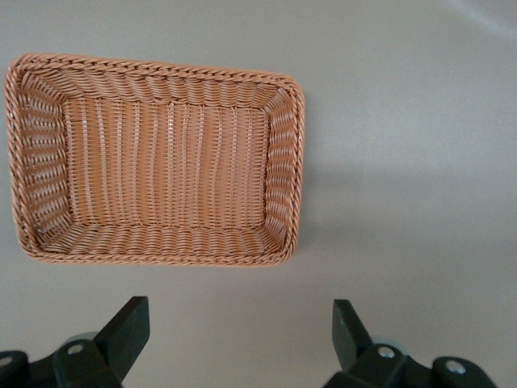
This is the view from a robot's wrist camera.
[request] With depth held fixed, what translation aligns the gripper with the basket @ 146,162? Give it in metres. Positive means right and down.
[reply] -0.148, -0.087
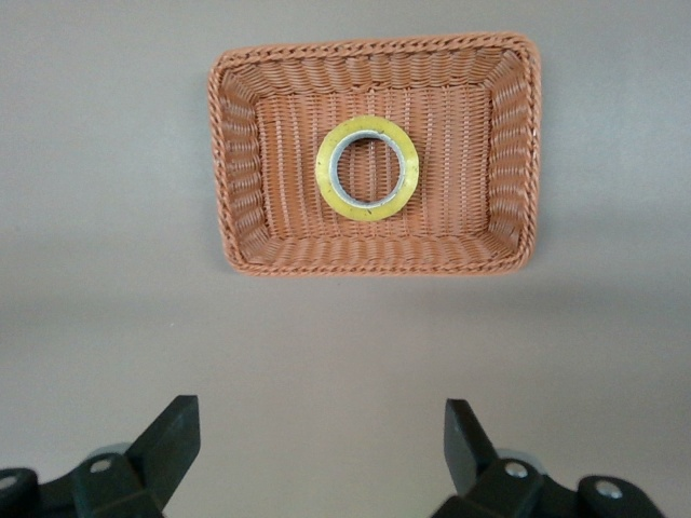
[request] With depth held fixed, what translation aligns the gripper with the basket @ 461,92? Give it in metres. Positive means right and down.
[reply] 0.138, -0.229
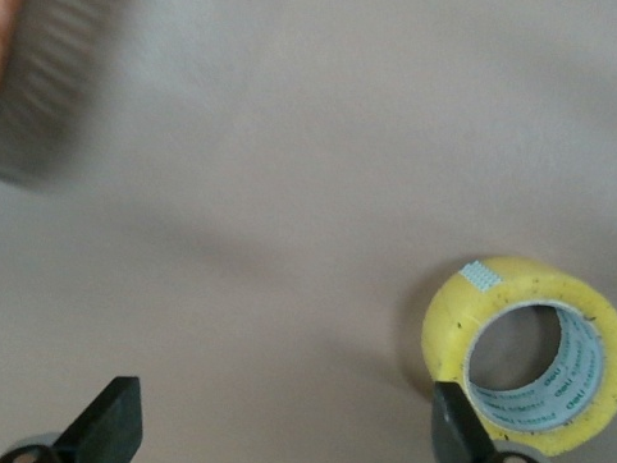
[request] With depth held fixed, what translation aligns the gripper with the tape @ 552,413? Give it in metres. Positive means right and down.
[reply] 0.152, 0.067
